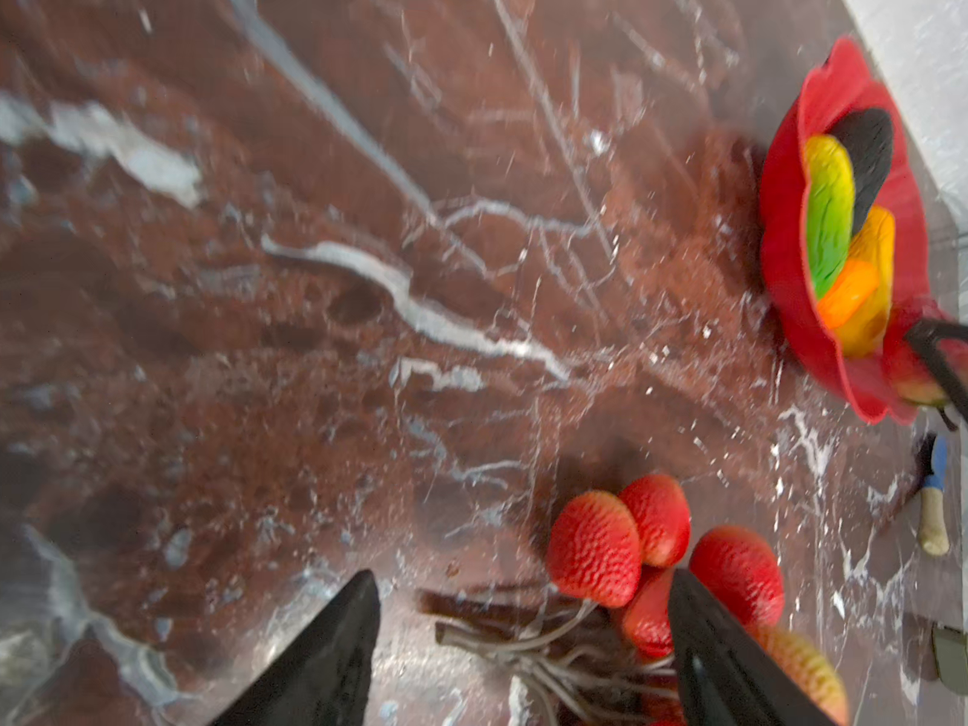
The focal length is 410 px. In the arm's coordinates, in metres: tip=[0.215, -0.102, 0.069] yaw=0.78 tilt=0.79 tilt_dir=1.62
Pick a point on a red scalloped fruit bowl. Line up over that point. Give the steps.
Red scalloped fruit bowl: pixel (841, 89)
Where the gripper would land: (417, 527)
Error right in the picture ≈ 0.298 m
Error up in the picture ≈ 0.257 m
Picture right, in the arm's axes = (cos(yaw), sin(yaw)) = (cos(0.78), sin(0.78)) = (0.711, 0.703)
Picture up, in the arm's axes = (-sin(yaw), cos(yaw)) = (-0.703, 0.711)
Move = error right · picture right + error up · picture up = 0.298 · (0.711, 0.703) + 0.257 · (-0.703, 0.711) = (0.031, 0.392) m
New position = tip + move = (0.215, -0.102) + (0.031, 0.392) = (0.246, 0.290) m
Distance to move = √(0.031² + 0.392²) = 0.393 m
Already lined up (within 0.02 m)? 0.393 ≥ 0.02, so no
